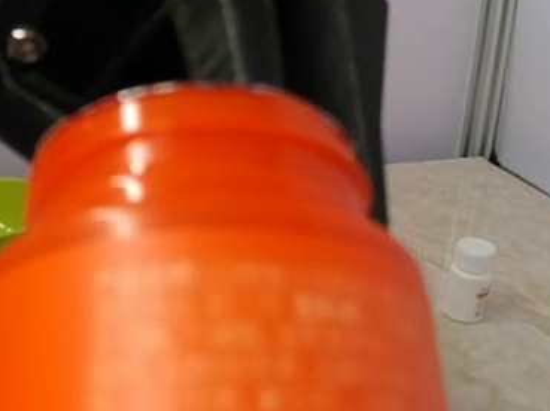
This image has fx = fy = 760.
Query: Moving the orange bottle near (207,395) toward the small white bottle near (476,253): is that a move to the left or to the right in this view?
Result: Right.
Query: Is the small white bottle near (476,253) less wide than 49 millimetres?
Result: Yes.
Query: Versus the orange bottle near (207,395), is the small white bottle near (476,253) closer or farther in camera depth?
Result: Farther.
